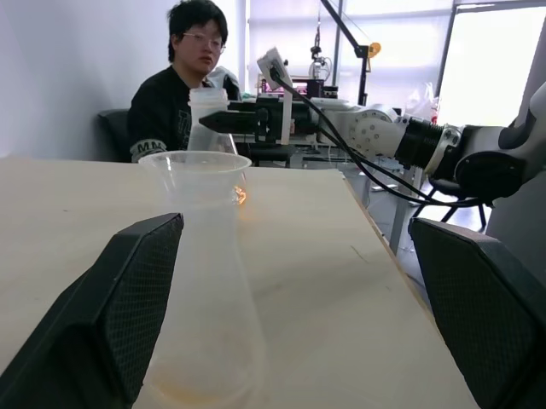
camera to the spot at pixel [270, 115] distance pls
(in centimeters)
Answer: 39.7
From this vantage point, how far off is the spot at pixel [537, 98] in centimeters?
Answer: 31.8
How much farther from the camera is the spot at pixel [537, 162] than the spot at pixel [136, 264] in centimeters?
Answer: 25.5
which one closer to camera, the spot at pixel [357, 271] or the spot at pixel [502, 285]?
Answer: spot at pixel [502, 285]
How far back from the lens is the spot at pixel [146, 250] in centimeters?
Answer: 7.3
